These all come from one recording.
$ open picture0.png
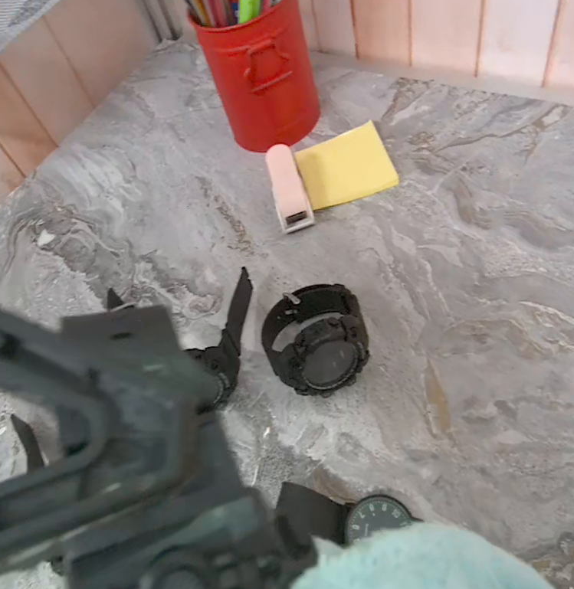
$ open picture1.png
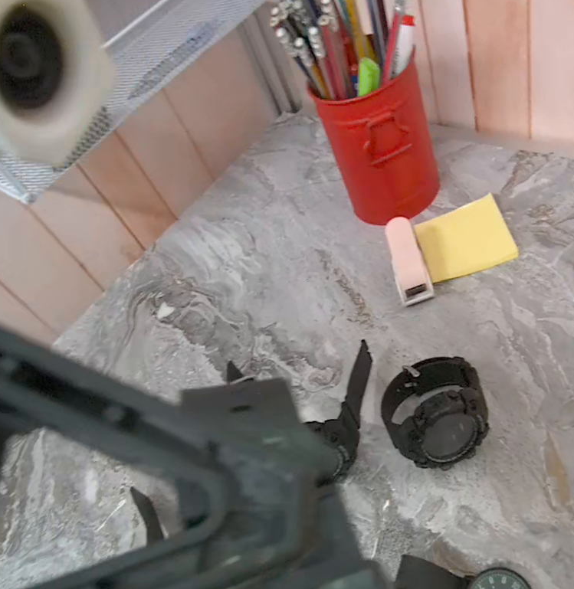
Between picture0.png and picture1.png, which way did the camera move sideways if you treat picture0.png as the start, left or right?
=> left
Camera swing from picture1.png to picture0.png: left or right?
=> right
